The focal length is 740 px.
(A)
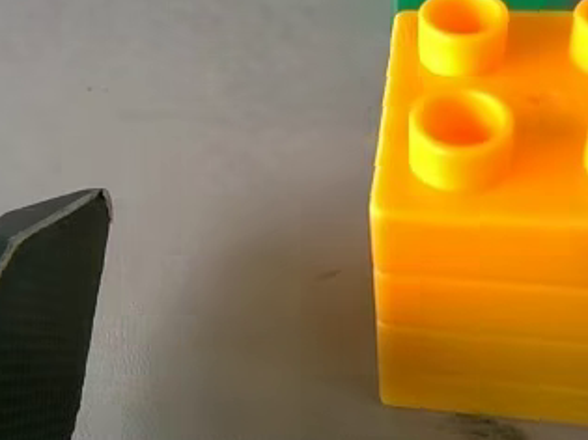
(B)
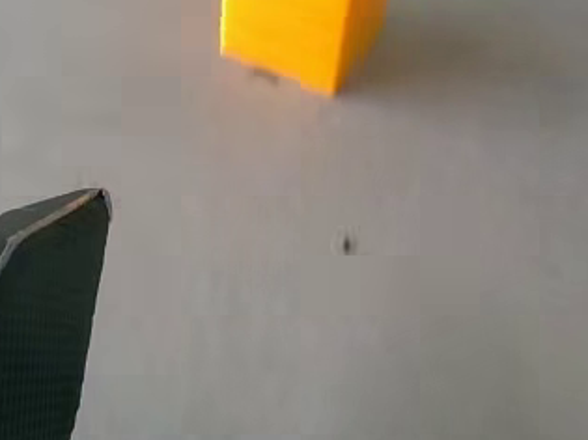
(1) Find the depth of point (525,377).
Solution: About 12.1 cm
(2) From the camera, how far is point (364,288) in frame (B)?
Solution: About 13.3 cm
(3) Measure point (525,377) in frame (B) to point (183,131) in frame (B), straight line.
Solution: About 8.2 cm
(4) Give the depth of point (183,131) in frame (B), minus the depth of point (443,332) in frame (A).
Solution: 7.6 cm
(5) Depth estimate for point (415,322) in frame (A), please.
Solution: About 7.8 cm
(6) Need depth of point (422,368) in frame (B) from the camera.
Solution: About 12.3 cm
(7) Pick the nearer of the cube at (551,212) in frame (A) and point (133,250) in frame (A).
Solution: The cube at (551,212) in frame (A)
